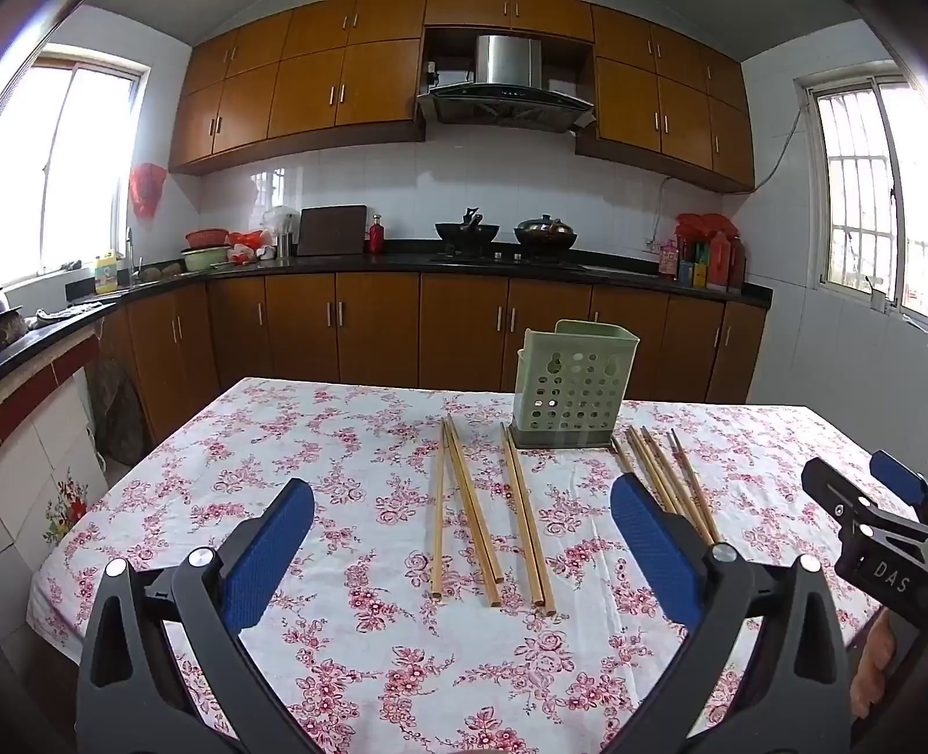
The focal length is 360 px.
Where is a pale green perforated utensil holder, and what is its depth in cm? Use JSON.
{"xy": [572, 386], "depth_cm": 38.7}
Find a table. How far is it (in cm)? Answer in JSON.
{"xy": [325, 656], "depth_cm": 16.0}
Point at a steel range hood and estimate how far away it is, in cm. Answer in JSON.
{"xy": [508, 82], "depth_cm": 134.7}
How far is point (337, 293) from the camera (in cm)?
149.0
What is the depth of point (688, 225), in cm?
174.3
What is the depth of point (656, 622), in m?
0.185
